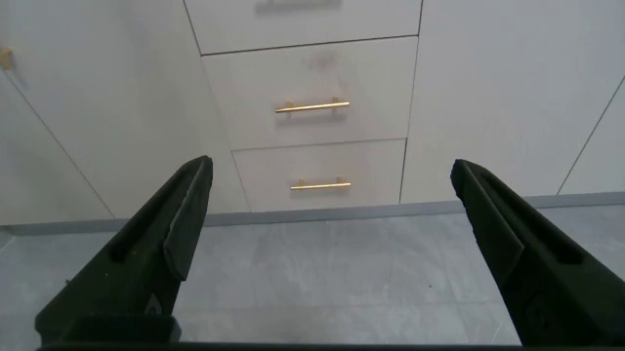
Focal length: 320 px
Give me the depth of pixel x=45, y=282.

Around 0.974 metres.

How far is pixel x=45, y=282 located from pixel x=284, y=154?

Around 0.854 metres.

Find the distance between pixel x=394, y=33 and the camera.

Around 0.592 metres.

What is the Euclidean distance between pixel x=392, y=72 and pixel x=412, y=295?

Around 0.534 metres.

